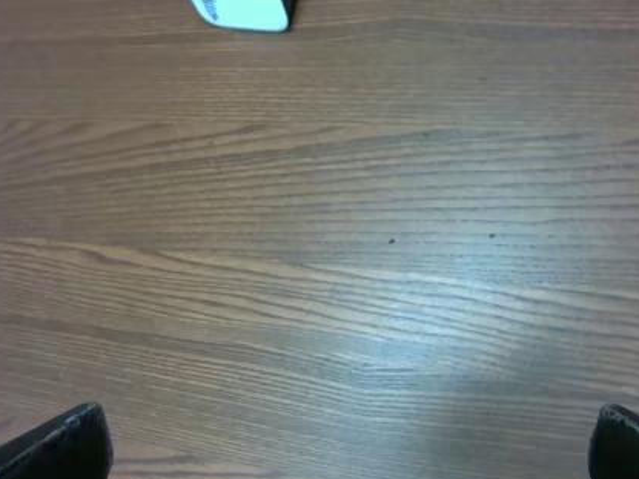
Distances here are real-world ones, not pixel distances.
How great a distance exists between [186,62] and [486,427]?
41.5 cm

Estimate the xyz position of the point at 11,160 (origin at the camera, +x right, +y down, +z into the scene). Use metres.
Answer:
(-0.309, -0.080, 0.517)

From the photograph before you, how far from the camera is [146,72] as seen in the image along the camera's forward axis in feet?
1.623

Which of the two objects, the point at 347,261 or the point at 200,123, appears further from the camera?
the point at 200,123

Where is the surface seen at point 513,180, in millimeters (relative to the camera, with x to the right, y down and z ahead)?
(152, -46, 381)

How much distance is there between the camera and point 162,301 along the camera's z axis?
1.445 feet

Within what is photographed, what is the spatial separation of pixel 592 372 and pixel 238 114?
358mm

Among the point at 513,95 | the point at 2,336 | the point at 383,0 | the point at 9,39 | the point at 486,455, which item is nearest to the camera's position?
the point at 486,455

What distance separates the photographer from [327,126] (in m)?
0.432

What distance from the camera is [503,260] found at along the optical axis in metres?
0.371

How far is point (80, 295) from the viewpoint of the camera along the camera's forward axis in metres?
0.464

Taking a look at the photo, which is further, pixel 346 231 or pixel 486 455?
pixel 346 231

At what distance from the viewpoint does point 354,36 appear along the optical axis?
1.454 ft

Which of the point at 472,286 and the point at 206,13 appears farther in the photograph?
the point at 206,13

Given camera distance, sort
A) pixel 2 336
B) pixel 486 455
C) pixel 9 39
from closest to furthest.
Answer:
pixel 486 455 < pixel 2 336 < pixel 9 39

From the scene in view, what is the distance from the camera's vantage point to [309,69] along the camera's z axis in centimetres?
44.8

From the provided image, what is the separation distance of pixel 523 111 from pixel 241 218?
249 mm

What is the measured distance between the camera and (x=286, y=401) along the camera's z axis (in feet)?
1.292

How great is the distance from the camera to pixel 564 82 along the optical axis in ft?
1.266

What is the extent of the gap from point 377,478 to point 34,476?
13.13 inches

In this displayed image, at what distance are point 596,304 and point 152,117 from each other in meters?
0.416

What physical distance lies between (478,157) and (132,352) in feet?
1.098

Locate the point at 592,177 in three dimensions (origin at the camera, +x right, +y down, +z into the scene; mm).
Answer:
(207, -47, 366)
